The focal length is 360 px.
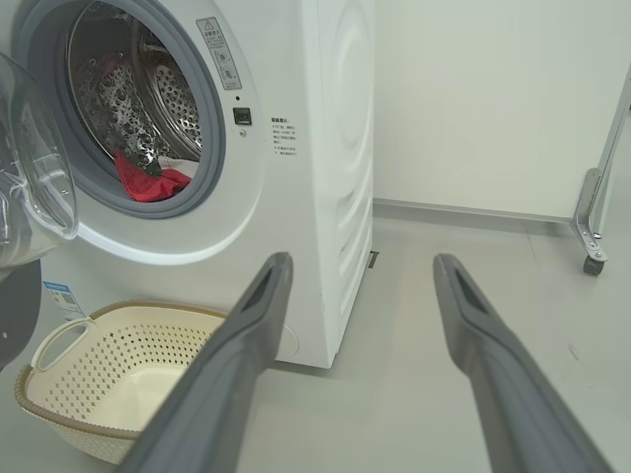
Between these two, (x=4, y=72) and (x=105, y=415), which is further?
(x=105, y=415)

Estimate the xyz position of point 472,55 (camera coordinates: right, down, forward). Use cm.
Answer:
(36.8, -42.5, 84.8)

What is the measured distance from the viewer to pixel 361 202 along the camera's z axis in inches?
29.34

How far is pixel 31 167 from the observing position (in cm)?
40.6

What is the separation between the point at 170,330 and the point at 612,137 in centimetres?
109.5

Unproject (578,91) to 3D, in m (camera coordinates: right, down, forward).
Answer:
(0.622, -0.345, 0.821)

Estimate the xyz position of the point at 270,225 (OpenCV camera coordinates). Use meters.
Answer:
(-0.062, -0.015, 0.520)

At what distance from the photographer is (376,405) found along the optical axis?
1.967 ft

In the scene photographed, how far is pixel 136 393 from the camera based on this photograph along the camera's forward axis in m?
0.660

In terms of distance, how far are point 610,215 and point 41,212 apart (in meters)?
1.461

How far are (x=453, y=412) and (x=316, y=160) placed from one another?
0.463 meters

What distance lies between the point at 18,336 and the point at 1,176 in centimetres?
17.0

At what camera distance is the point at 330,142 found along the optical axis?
0.512 meters

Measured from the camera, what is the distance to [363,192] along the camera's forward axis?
768mm

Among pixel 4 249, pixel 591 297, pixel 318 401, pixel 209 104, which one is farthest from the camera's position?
pixel 591 297

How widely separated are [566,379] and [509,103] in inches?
25.47

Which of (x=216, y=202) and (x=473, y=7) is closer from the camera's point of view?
(x=216, y=202)

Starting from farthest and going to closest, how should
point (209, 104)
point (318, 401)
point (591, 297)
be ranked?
point (591, 297), point (318, 401), point (209, 104)

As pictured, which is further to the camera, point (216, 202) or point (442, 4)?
point (442, 4)

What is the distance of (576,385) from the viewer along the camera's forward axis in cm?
59.3

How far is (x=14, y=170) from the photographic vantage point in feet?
1.246

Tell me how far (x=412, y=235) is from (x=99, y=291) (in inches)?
31.71

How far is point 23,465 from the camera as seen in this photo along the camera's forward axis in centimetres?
55.9
